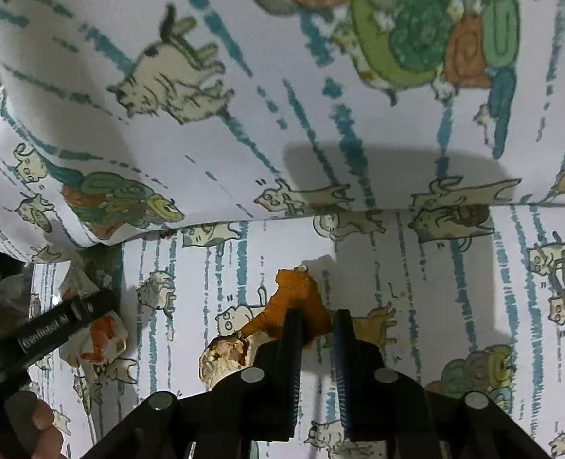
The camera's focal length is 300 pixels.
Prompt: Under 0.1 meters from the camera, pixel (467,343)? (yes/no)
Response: no

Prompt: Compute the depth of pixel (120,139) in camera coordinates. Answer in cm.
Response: I'd estimate 9.5 centimeters.

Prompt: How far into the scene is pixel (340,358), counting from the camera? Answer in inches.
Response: 3.5 inches or so.

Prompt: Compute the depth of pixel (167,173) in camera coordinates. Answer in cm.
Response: The camera is 12.0 centimeters from pixel (167,173).

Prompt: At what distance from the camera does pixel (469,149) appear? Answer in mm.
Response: Roughly 88 millimeters.

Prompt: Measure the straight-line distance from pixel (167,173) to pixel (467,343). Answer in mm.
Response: That's roughly 174 millimeters.

